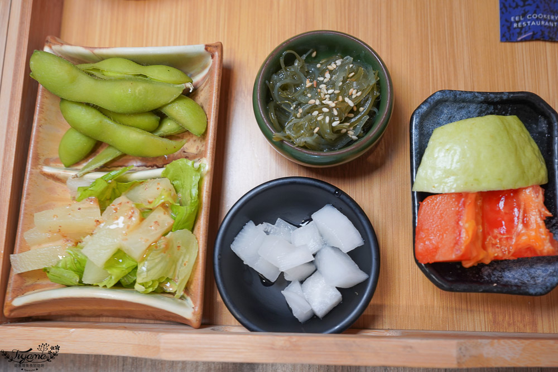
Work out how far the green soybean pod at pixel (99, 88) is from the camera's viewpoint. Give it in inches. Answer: 8.2 in.
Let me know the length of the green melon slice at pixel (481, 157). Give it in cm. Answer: 5.0 cm.
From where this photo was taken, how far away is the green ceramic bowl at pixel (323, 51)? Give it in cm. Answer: 21.1 cm.
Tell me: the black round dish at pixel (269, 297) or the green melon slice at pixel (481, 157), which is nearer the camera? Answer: The green melon slice.
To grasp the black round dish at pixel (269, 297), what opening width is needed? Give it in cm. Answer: 7.5 cm.
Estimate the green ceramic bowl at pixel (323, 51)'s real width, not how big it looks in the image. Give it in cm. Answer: 6.2 cm.
